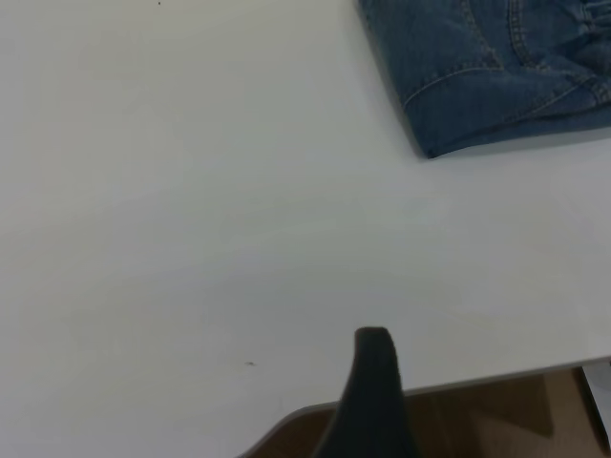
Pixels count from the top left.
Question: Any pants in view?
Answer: yep

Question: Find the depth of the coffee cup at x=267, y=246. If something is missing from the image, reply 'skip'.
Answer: skip

